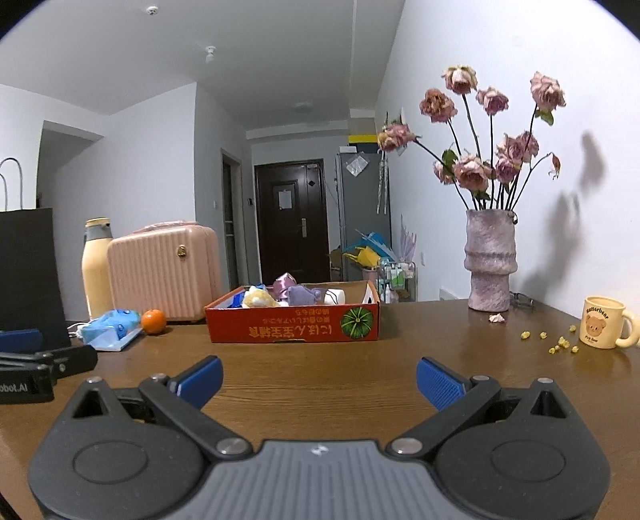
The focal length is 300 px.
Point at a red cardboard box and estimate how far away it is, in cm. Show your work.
Pixel: (354, 320)
Edge pixels: (205, 316), (379, 310)
Size in the image = sqrt((379 - 205)**2 + (316 - 310)**2) = 174 px
Real size ~ 32.2 cm
Distance from the camera = focal length * real size / size in the image = 300 * 32.2 / 174 = 55.5 cm
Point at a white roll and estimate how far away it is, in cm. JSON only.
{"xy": [334, 295], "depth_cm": 66.2}
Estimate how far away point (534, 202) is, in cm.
65.9
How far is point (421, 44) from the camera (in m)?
1.228
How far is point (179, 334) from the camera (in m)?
0.606
